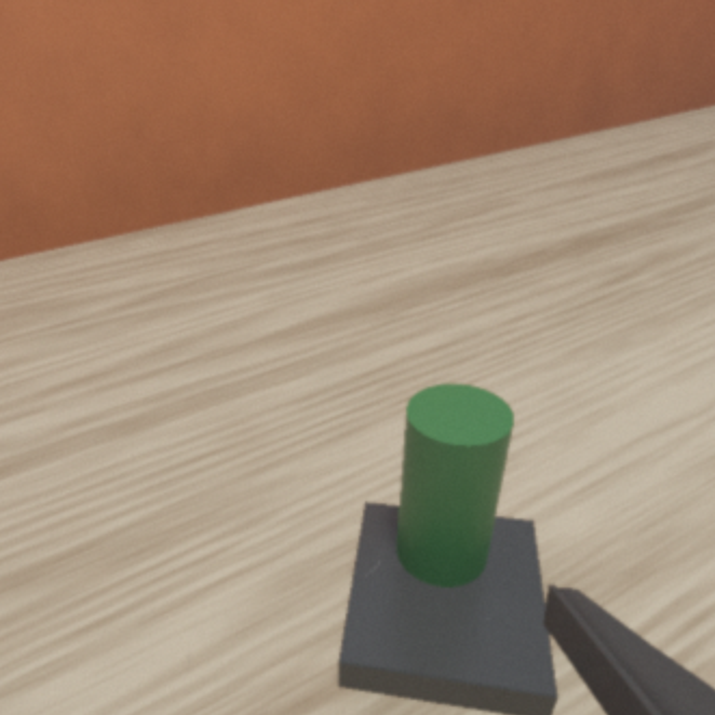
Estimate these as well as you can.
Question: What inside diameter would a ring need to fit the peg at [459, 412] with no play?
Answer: 3.0 cm

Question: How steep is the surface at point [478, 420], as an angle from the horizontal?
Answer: 0 degrees

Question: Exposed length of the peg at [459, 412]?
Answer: 5.7 cm

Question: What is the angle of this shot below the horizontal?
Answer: 31 degrees

